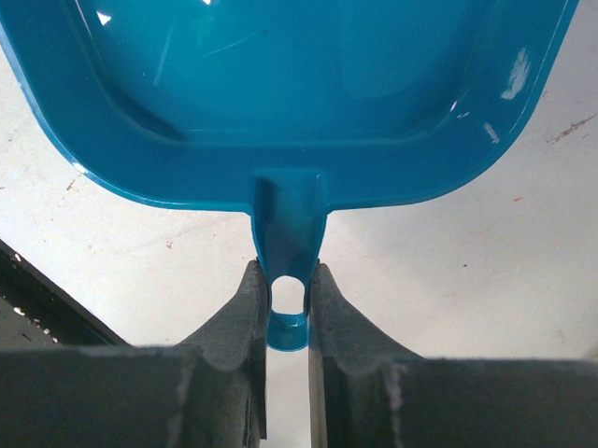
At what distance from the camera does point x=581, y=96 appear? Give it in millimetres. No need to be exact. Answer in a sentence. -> Looking through the camera, point x=581, y=96 is about 186 mm away.
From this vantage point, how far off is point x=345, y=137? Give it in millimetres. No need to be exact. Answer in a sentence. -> Point x=345, y=137 has a depth from the camera of 123 mm.
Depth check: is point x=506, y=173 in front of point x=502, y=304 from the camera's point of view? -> yes
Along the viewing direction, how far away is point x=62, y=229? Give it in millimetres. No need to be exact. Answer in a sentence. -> The estimated depth of point x=62, y=229 from the camera is 219 mm.
